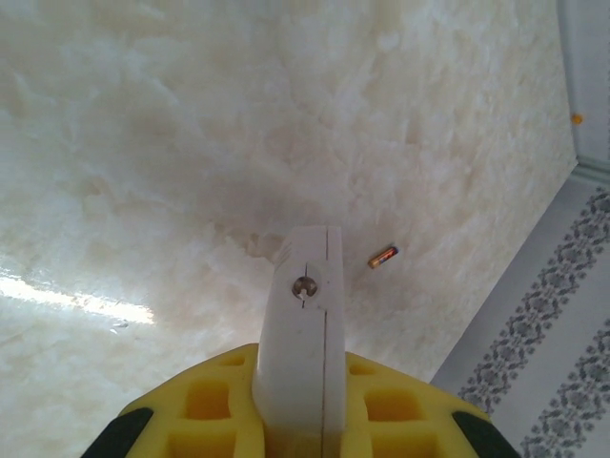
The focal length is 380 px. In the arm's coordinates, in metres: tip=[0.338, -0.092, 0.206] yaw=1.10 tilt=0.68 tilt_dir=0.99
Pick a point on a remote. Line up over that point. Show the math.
Remote: at (307, 315)
Where the gripper would land: (101, 162)
Gap right in the picture ≈ -0.007 m (measured in the arm's xy plane; from this camera angle, the point appears right of the landing spot)
Gap up in the picture ≈ 0.030 m (measured in the arm's xy plane; from this camera angle, the point appears below the landing spot)
Picture right, in the arm's axes = (cos(yaw), sin(yaw)) = (cos(1.10), sin(1.10)) = (0.454, 0.891)
Picture up, in the arm's axes = (-sin(yaw), cos(yaw)) = (-0.891, 0.454)
Move = gap right × picture right + gap up × picture up = -0.007 × (0.454, 0.891) + 0.030 × (-0.891, 0.454) = (-0.030, 0.007) m
New position = tip + move = (0.338, -0.092) + (-0.030, 0.007) = (0.308, -0.085) m
Distance to move = √((-0.030)² + 0.007²) = 0.031 m
Lined up to begin with (within 0.02 m)? 0.031 ≥ 0.02, so no
